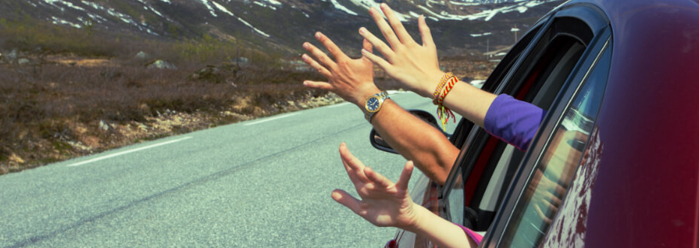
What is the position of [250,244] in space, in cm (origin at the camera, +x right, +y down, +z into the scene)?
(-67, 82, 398)

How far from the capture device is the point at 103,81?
901 inches

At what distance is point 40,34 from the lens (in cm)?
5542

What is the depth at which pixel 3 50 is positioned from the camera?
163 feet

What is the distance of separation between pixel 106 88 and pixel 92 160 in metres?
12.6

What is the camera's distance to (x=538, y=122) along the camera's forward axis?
1518mm

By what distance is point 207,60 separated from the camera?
48.2m

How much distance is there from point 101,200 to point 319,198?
210cm

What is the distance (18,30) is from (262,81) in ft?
141

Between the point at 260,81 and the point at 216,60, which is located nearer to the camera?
the point at 260,81

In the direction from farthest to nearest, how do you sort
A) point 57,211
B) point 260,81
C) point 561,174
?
1. point 260,81
2. point 57,211
3. point 561,174

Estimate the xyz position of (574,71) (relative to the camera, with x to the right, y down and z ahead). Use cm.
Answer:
(43, -10, 112)

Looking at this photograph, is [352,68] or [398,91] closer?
[352,68]

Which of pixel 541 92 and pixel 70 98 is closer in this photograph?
pixel 541 92

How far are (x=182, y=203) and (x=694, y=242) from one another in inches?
197

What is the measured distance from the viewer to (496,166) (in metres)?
1.90

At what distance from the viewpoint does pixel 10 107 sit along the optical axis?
1220 centimetres

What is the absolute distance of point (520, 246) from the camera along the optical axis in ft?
3.15

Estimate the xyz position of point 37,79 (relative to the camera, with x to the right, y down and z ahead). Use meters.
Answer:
(-12.49, -1.79, 23.45)

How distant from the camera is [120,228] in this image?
455 centimetres

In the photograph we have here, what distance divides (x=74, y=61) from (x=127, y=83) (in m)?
24.8

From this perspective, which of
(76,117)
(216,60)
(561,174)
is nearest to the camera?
(561,174)

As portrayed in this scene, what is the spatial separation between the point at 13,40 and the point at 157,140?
165 ft
